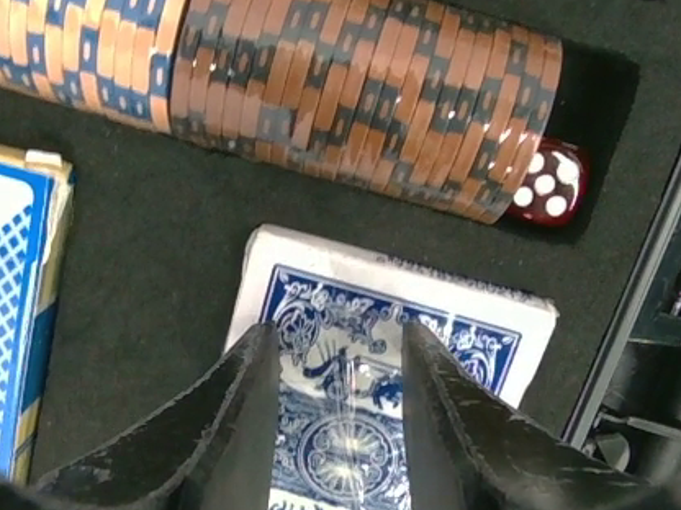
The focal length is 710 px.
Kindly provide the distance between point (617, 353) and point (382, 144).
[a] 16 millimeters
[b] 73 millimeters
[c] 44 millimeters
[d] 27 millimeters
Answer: [b] 73 millimeters
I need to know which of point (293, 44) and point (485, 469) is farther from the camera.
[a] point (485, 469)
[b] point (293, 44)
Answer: [b] point (293, 44)
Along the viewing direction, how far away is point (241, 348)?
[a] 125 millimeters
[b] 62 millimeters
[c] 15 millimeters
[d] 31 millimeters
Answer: [a] 125 millimeters
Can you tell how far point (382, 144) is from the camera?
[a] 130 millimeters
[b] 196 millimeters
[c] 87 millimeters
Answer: [a] 130 millimeters
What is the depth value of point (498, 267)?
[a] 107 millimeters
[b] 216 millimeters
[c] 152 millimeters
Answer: [c] 152 millimeters
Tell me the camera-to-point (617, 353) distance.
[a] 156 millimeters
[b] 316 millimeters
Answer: [a] 156 millimeters
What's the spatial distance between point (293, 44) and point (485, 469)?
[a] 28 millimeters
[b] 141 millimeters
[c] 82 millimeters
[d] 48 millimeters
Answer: [c] 82 millimeters
